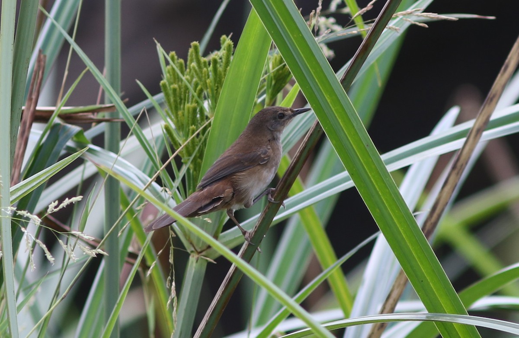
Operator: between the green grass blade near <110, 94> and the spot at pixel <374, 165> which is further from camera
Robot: The farther one is the green grass blade near <110, 94>.
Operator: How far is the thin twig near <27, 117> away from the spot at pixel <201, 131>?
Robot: I get 12.5 cm.
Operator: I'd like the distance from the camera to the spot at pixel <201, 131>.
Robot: The spot at pixel <201, 131> sits about 54.3 cm away.
